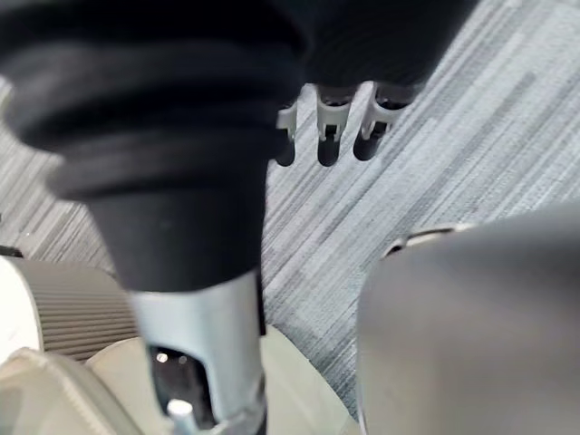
* **point (555, 190) camera depth:** 532 mm
* **measured distance point (555, 190) to point (396, 29):** 709 mm
* **camera range to point (350, 190):** 674 mm
* **closest to lens, point (379, 241) or point (97, 105):** Point (97, 105)
* **point (396, 29) z distance from camera:** 48 mm
* **point (12, 383)/point (83, 28) closer to camera:** Point (83, 28)
